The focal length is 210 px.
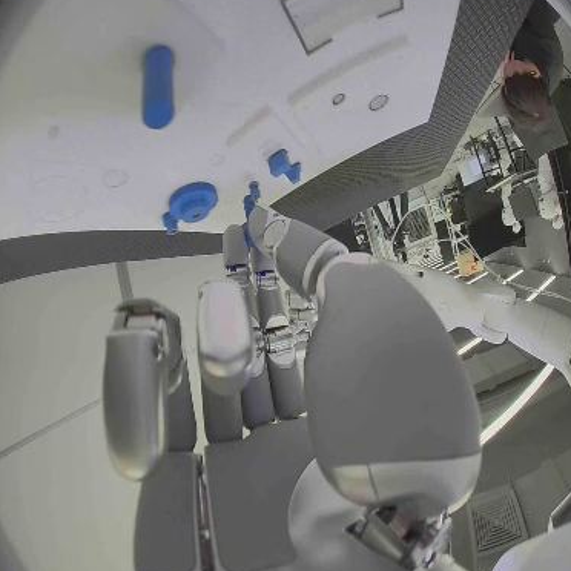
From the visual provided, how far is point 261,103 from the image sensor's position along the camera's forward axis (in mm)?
153

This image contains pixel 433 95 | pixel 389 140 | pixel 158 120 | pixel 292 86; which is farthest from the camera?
pixel 389 140

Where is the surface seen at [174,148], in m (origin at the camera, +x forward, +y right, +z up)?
(0.161, -0.102, 0.099)

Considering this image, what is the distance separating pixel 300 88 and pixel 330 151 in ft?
0.396

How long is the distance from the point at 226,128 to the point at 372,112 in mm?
157

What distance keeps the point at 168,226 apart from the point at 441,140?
476 mm

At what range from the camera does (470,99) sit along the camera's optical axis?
0.573 feet

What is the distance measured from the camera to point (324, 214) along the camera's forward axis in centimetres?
55.5

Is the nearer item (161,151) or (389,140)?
(161,151)

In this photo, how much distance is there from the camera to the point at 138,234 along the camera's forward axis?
268mm

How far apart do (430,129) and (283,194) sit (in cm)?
26.9

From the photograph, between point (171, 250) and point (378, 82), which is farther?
point (171, 250)

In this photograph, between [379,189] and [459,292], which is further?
[379,189]

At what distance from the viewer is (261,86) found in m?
0.136

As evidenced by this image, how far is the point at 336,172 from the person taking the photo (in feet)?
1.102

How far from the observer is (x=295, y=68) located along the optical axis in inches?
4.98

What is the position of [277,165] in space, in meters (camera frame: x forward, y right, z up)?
(0.220, -0.011, 0.108)

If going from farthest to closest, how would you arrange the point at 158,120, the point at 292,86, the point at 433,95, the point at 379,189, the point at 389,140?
the point at 379,189 > the point at 389,140 > the point at 433,95 > the point at 292,86 > the point at 158,120

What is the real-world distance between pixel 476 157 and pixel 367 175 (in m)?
2.433

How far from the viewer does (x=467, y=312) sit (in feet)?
1.057

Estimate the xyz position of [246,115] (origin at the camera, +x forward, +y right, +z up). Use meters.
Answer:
(0.160, -0.037, 0.119)

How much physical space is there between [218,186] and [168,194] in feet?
0.209

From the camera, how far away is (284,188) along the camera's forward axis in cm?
32.9
